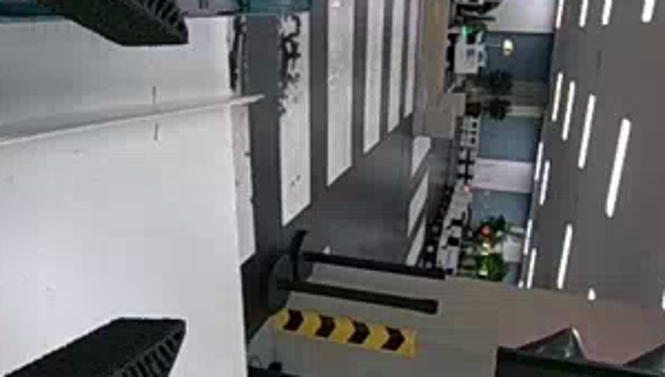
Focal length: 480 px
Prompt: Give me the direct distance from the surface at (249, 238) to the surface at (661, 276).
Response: 12.5 feet.

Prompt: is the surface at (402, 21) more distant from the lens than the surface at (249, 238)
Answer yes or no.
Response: Yes.

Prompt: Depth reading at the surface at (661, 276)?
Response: 13.4 feet.

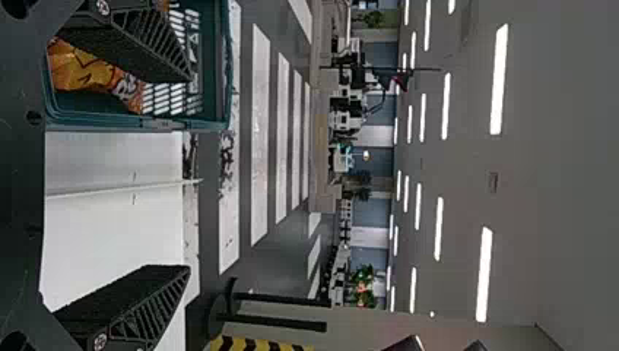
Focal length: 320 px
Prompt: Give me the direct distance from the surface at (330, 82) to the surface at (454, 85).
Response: 8.0 feet.

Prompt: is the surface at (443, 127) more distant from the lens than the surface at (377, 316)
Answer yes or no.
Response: Yes.

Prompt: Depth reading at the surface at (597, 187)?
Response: 7.1 feet.

